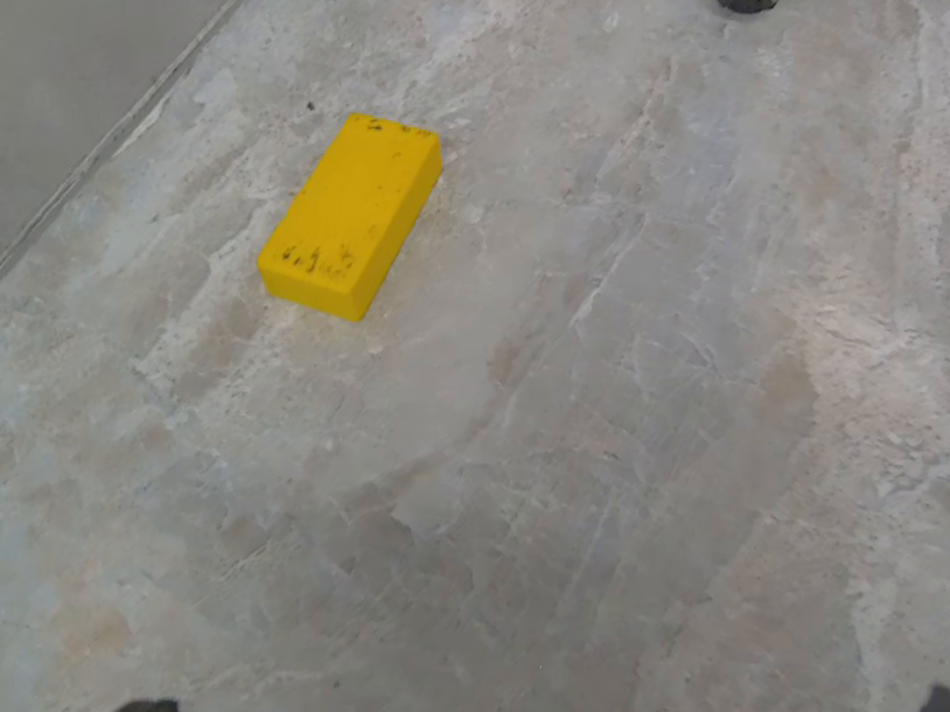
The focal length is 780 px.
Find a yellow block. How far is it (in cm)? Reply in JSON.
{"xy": [325, 260], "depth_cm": 21.6}
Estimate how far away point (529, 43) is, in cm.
28.8
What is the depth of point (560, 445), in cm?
20.0
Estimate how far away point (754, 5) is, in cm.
27.6
